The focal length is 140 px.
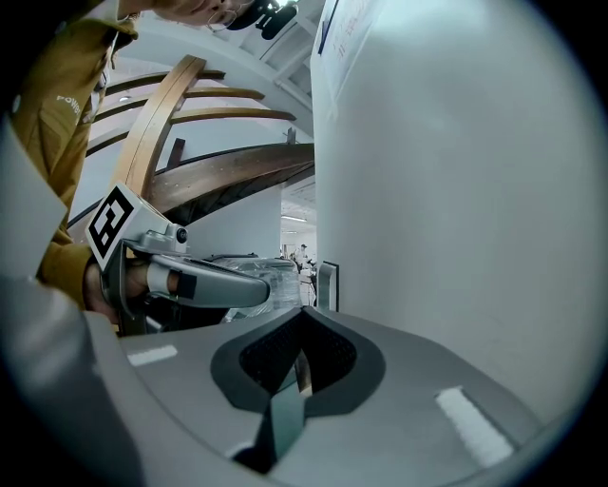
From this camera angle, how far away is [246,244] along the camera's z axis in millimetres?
1980

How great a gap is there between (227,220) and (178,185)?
1.306 m

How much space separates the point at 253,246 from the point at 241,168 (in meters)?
1.459

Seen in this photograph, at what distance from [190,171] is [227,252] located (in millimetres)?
1381

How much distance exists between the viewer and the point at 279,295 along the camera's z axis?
0.934 meters

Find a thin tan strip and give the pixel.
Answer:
[300, 373]

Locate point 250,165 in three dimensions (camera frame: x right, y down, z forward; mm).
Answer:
(-330, -462, 782)

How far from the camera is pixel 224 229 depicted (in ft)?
5.734

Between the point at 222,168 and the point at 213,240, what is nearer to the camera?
the point at 222,168

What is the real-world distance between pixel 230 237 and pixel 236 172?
1.282 metres

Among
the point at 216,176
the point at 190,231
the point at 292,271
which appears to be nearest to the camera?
the point at 216,176

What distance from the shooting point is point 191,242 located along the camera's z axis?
4.743 ft

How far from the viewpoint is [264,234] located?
2.209 meters

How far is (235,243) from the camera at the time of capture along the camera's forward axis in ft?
6.092

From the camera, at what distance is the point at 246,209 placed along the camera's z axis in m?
1.971

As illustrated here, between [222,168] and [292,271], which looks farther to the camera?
[292,271]

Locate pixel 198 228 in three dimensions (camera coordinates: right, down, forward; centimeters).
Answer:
(-128.6, -15.0, 149.8)

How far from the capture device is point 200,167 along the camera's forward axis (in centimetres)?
59.6
